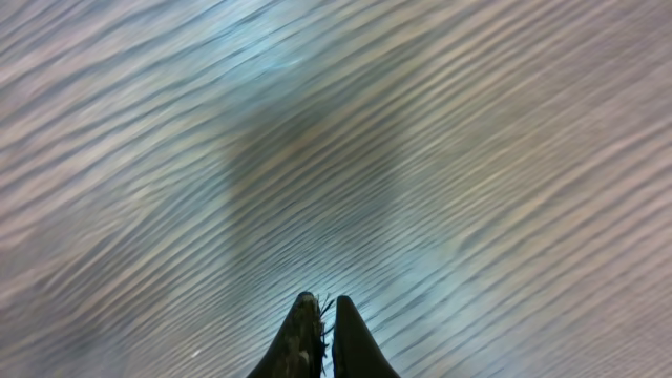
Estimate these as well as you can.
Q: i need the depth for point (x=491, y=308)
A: The camera is 0.18m from point (x=491, y=308).
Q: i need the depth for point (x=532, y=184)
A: The camera is 0.17m from point (x=532, y=184).
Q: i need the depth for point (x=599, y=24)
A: The camera is 0.15m from point (x=599, y=24).
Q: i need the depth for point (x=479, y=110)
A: The camera is 0.16m from point (x=479, y=110).
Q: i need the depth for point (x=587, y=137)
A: The camera is 0.17m from point (x=587, y=137).
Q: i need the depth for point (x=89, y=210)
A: The camera is 0.14m from point (x=89, y=210).
